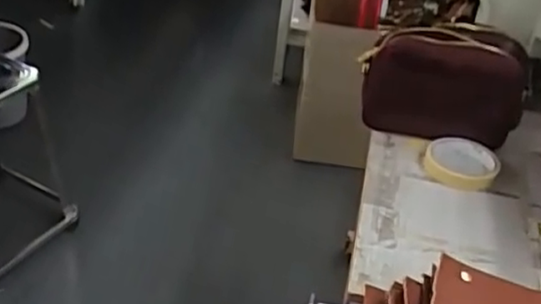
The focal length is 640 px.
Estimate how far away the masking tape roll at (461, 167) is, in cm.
83.7
